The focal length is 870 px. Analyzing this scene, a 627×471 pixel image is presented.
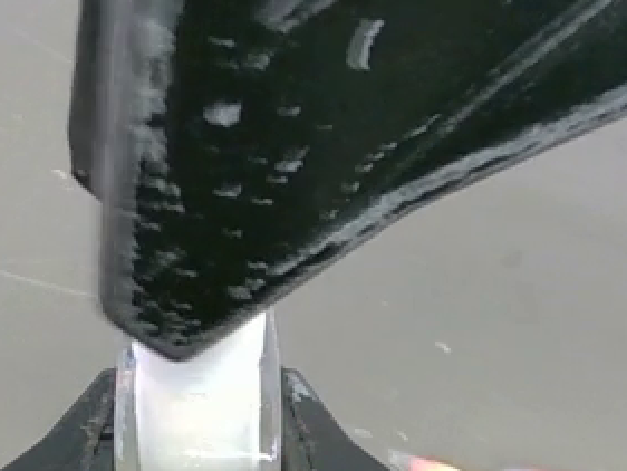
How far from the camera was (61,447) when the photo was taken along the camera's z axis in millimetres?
105

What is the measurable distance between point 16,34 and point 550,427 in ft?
1.342

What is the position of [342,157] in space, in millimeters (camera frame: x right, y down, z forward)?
(2, -7, 81)

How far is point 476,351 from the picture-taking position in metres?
0.463

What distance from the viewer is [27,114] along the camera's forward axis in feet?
1.742

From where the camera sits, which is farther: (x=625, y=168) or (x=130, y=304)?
(x=625, y=168)

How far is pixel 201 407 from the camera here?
0.103 meters

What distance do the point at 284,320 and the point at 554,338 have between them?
141 mm

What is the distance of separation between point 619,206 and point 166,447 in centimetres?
46.5

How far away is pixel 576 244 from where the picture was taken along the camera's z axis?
0.506 metres

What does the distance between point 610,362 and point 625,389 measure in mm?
16

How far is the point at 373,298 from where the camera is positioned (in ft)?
1.562

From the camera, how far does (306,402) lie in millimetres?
130

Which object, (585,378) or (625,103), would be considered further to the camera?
(585,378)

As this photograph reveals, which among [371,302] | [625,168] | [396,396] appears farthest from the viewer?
[625,168]

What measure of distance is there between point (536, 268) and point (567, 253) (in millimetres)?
22

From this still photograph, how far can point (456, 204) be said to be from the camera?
0.515 meters

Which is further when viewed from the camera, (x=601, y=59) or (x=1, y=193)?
(x=1, y=193)

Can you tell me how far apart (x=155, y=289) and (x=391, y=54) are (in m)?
0.032

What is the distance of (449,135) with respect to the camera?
8.2cm

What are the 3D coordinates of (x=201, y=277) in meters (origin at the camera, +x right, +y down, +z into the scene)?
(-0.011, 0.004, 0.087)

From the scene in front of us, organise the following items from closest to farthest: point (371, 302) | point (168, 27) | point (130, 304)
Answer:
point (168, 27)
point (130, 304)
point (371, 302)

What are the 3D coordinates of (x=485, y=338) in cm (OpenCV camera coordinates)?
(8.8, 5.4, 46.8)
